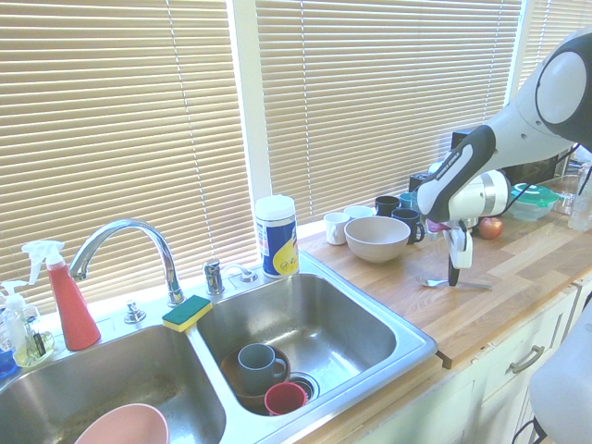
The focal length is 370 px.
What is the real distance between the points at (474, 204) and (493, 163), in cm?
15.1
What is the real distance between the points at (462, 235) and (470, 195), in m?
0.12
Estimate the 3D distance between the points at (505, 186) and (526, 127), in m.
0.22
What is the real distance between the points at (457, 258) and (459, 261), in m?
0.008
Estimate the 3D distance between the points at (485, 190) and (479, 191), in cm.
1.2
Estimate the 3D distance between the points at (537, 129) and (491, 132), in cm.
6.6
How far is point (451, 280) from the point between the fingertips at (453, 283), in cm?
2.1
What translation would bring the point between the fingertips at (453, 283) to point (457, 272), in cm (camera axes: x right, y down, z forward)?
-0.5, -3.3, -3.2
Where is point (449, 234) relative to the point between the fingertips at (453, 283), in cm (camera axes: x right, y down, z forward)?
-3.0, -12.7, -4.4
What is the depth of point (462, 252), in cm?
79.8
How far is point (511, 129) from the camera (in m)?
0.54
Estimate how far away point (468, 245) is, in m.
0.79
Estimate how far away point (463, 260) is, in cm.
80.2
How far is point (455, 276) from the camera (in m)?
0.91
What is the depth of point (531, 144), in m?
0.53
